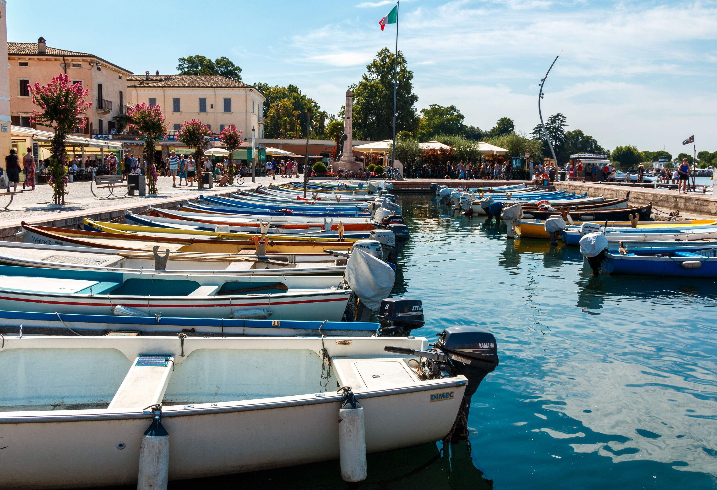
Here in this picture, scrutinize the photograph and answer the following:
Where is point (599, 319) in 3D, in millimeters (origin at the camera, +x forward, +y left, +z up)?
(9734, -4206, -1298)

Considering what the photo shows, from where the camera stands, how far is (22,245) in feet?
29.1

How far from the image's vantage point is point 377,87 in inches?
2532

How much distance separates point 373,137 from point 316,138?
9.30 m

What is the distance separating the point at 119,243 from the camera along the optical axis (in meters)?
10.2

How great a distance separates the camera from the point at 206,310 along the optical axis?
22.4 feet

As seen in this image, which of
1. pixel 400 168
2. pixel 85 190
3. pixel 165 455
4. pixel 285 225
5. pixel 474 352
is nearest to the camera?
pixel 165 455

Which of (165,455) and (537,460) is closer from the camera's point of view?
(165,455)

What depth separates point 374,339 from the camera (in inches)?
220

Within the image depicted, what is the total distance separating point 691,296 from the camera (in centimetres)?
1142

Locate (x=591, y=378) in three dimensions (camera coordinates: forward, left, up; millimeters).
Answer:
(7039, -2936, -1680)

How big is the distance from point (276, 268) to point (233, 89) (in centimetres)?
5071

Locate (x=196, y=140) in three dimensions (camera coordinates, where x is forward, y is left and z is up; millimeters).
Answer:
(26031, 7548, 4874)

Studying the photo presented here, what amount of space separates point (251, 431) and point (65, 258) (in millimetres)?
5500

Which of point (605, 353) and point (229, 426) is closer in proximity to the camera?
point (229, 426)

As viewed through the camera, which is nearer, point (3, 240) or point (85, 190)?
point (3, 240)

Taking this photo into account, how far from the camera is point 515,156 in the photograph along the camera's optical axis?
4519 cm

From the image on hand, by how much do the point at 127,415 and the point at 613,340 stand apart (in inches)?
283

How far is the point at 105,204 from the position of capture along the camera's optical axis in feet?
52.3

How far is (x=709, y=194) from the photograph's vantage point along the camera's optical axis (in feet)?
75.7

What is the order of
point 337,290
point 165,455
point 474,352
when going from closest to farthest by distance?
point 165,455 < point 474,352 < point 337,290

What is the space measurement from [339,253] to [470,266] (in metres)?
6.24

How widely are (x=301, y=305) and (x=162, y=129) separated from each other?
1766 centimetres
